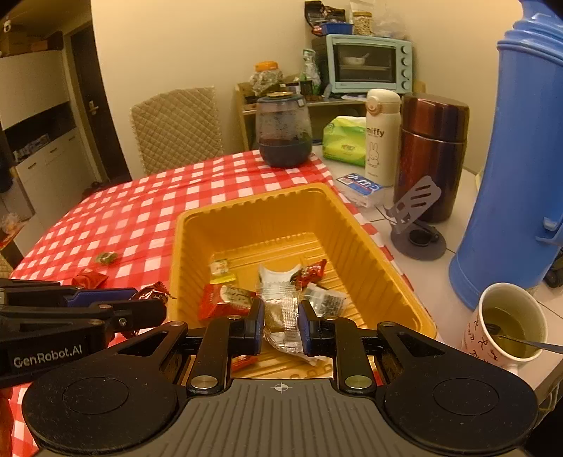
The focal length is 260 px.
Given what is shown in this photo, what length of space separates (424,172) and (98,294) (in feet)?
1.373

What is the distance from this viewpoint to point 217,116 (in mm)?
1111

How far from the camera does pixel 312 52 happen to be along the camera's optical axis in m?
1.041

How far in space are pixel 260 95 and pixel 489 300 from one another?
120.9 cm

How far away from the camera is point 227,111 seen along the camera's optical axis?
1290 mm

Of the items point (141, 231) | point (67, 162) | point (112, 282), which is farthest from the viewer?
point (67, 162)

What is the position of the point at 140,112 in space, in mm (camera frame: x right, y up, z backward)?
(-659, 615, -1004)

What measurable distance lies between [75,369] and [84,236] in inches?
22.40

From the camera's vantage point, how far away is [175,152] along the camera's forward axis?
1.153 m

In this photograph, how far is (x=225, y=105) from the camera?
1268 millimetres

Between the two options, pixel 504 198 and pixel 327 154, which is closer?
pixel 504 198

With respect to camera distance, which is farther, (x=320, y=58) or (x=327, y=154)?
(x=320, y=58)

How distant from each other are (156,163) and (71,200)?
189.4 centimetres

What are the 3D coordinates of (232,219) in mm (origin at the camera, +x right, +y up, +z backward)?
(-66, 32, -359)

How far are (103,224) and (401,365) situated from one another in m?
0.613

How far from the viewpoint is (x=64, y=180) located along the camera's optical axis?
2.006m

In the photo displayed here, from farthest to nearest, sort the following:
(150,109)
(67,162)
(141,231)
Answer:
(67,162) → (150,109) → (141,231)

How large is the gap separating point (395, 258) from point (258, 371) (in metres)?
0.227

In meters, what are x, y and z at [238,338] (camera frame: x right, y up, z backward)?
(-0.015, -0.034, -0.088)

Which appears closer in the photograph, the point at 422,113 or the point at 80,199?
the point at 422,113

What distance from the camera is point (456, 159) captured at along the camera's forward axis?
0.311m

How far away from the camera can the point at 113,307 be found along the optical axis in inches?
4.74

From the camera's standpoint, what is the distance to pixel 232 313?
0.259m
